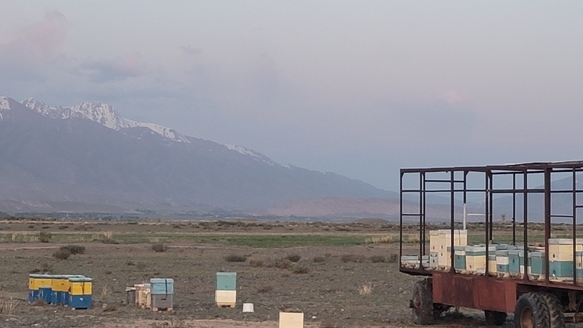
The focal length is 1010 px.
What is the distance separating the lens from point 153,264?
159 feet

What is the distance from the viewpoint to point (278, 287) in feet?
120

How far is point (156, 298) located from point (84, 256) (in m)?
28.0

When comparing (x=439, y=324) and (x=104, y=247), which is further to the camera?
(x=104, y=247)

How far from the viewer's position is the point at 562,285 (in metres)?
20.3

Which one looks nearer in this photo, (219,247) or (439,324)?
(439,324)

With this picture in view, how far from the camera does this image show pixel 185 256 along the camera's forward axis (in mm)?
55871

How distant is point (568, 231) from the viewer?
69.1 m

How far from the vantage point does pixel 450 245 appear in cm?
2452

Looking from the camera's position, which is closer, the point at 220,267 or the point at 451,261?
the point at 451,261

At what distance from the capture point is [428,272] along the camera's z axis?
82.4 ft

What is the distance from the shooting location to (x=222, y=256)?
55.9m

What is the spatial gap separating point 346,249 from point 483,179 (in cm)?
4190

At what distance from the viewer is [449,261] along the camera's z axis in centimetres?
2450

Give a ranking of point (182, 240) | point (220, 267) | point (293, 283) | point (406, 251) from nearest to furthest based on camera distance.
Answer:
point (293, 283), point (220, 267), point (406, 251), point (182, 240)

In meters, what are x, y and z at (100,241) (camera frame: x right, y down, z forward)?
(-13.61, 5.53, 71.97)

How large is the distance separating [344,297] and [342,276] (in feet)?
31.1

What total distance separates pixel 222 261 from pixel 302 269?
791cm

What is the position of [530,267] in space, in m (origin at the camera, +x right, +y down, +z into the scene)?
(5.09, 2.21, 21.91)

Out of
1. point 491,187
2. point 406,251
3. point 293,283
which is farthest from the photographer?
point 406,251

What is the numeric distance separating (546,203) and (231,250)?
1697 inches

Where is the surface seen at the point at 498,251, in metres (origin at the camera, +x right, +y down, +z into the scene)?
(4.66, 1.97, 23.07)

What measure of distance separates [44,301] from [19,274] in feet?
42.7
